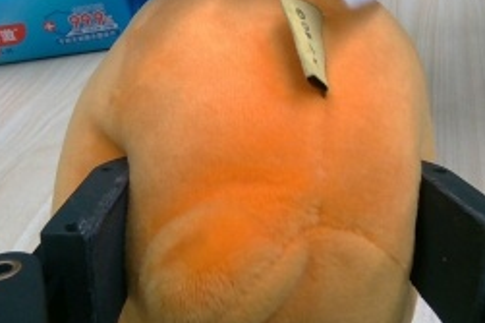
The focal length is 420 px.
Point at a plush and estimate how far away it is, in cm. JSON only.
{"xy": [277, 163], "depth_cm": 7.5}
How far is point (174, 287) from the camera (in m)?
0.07
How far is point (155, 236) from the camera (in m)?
0.08
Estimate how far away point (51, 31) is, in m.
0.25
